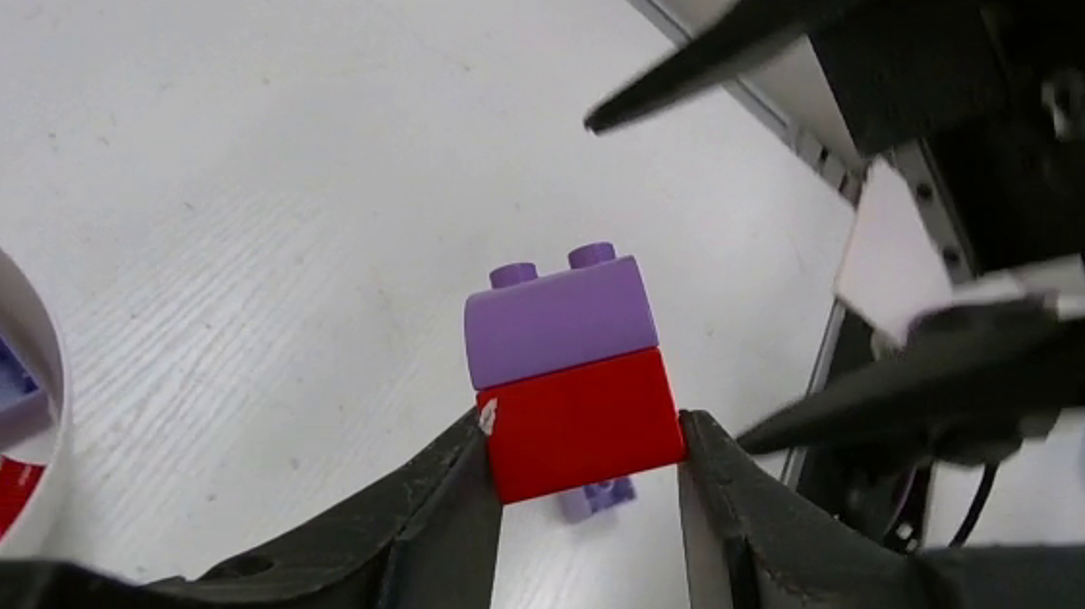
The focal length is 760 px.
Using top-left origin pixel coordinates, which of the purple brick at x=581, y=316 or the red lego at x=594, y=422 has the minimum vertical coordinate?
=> the purple brick
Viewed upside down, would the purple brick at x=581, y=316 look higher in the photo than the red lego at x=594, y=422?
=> no
